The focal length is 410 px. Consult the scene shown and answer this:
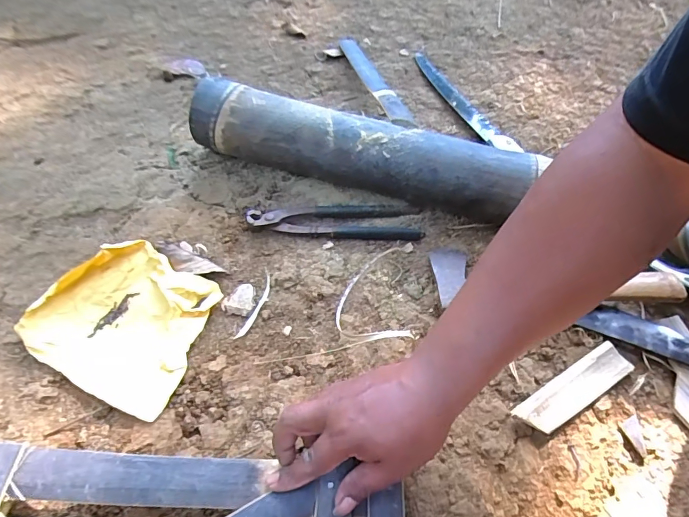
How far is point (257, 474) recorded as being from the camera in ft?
1.14

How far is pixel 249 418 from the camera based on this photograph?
394mm

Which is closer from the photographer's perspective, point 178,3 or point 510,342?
point 510,342

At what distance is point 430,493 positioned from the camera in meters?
0.37

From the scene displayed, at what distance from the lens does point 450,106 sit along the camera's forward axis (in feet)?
2.31

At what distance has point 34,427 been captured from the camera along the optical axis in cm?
38.9

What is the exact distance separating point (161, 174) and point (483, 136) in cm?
48.8

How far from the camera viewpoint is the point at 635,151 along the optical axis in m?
0.25

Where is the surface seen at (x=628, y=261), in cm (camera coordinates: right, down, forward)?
(19.4, 0.2, 27.4)

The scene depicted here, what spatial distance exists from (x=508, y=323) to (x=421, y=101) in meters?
0.52

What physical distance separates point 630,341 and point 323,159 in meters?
0.41

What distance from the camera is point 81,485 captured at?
0.34 meters

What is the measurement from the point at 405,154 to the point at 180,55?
517mm

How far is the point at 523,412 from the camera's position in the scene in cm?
39.7

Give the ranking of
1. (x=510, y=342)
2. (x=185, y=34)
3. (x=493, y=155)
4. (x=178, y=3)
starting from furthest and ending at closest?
(x=178, y=3) → (x=185, y=34) → (x=493, y=155) → (x=510, y=342)

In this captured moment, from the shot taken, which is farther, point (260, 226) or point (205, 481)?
point (260, 226)

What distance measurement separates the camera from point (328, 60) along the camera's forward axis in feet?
2.58

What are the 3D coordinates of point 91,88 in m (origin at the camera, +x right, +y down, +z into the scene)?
(-0.416, -0.281, 0.702)

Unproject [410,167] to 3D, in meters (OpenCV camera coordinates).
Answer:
(0.080, -0.110, 0.499)

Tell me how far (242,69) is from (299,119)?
12.43 inches

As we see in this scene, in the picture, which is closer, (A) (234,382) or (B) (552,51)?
(A) (234,382)

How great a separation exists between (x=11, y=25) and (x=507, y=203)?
3.160ft

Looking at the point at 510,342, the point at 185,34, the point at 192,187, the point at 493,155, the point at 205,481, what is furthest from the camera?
the point at 185,34
